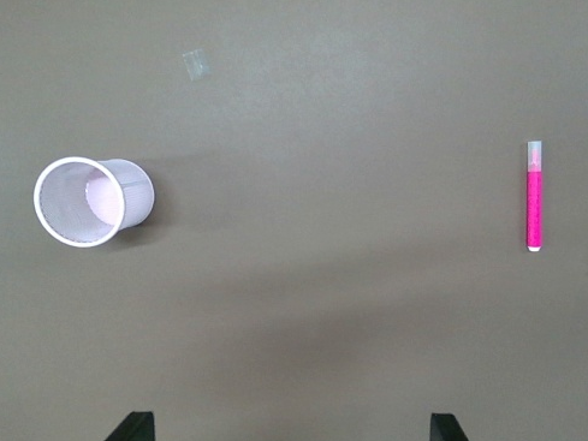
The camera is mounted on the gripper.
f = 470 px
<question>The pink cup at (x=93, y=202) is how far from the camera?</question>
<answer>approx. 560 millimeters</answer>
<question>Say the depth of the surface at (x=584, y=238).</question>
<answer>approx. 548 millimeters</answer>
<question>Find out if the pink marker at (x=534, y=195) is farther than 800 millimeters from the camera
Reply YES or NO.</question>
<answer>NO</answer>
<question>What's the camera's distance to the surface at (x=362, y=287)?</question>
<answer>approx. 573 millimeters</answer>
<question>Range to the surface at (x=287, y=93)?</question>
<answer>approx. 545 millimeters</answer>
